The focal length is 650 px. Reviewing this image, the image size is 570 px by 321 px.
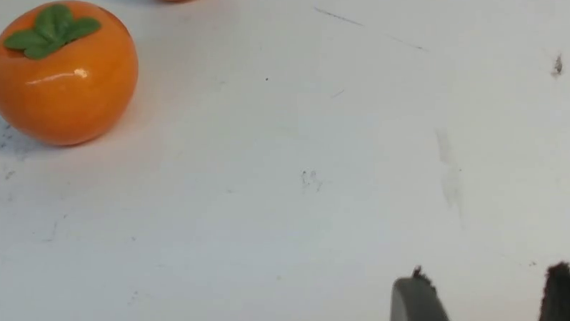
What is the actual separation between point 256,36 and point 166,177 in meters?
0.137

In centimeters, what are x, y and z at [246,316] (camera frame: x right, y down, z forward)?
(-1.6, 6.5, 26.8)

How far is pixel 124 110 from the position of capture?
360 mm

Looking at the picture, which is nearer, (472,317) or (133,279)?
(472,317)

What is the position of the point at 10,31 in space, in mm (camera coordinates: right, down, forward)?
(-154, -72, 354)

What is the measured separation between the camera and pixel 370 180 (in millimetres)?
320

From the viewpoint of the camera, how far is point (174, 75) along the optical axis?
40.7 cm

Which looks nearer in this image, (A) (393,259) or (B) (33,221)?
(A) (393,259)

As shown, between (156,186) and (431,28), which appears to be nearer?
(156,186)

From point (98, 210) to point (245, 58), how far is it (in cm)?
14.4

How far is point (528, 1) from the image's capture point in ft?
1.387

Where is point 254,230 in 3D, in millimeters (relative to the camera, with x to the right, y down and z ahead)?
(-14, 33, 303)

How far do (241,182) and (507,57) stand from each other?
0.564ft

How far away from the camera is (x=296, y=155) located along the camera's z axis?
339mm

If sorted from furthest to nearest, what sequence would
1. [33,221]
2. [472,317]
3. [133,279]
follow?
[33,221], [133,279], [472,317]

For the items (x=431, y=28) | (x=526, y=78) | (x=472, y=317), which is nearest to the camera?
(x=472, y=317)

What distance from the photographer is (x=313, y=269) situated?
0.283 m

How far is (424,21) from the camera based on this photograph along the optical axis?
0.420m

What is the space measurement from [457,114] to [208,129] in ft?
0.439

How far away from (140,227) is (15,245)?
0.207 ft

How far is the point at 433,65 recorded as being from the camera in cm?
38.4

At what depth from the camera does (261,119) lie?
1.194 ft
